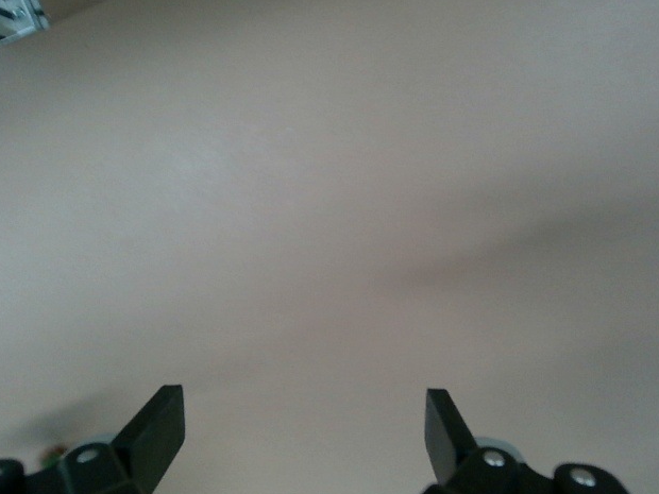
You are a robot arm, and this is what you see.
[request] which one closer to camera, point <462, 450> or point <587, 279>?
[reply] Point <462, 450>
[request] Estimate the depth separation of point <613, 302> relative to point <579, 479>. Measure in centimetres.
[reply] 40.0 centimetres
[request] Tell me if point <53, 162> is nearer to the camera than 100 centimetres.
[reply] Yes
